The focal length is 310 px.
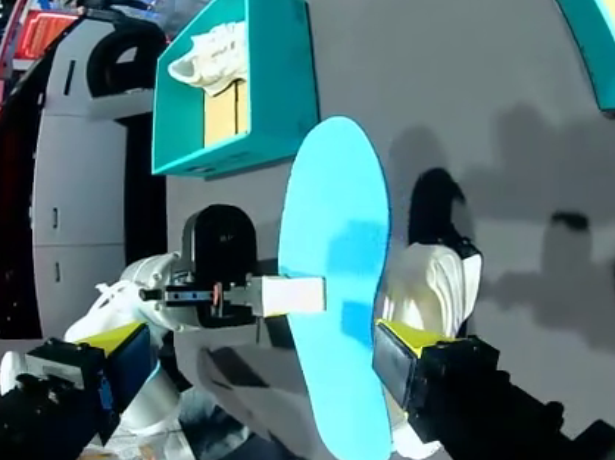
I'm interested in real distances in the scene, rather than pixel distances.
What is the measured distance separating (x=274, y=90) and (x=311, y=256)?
29.1 cm

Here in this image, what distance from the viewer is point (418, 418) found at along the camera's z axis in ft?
0.27

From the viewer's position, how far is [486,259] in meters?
0.32

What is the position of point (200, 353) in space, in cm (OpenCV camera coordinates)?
(-28.8, 35.0, 78.9)

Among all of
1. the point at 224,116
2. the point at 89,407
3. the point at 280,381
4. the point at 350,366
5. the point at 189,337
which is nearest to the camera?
the point at 89,407

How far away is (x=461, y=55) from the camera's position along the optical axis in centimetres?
31.1

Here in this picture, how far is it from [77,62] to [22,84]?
1.747ft

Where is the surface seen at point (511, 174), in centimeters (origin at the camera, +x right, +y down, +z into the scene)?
(23.0, -5.8, 29.1)

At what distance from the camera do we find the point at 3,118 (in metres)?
1.41

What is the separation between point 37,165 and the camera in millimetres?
1677

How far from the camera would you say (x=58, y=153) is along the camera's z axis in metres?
1.80

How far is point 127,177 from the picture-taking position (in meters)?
2.29

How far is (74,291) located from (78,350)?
8.499 ft

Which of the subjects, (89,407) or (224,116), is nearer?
(89,407)

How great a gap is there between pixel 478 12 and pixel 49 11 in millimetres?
7688

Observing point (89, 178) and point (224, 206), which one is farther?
point (89, 178)

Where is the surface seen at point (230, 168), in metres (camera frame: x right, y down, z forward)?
(-0.151, -0.123, 0.596)

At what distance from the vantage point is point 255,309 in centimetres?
20.2

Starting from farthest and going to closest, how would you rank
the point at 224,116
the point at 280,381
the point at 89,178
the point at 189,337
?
the point at 89,178 → the point at 189,337 → the point at 224,116 → the point at 280,381

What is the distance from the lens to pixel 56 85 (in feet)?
5.63

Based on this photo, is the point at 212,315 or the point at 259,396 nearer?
the point at 212,315

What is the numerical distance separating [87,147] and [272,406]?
2.44 m

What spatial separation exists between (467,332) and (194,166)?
1.747 ft
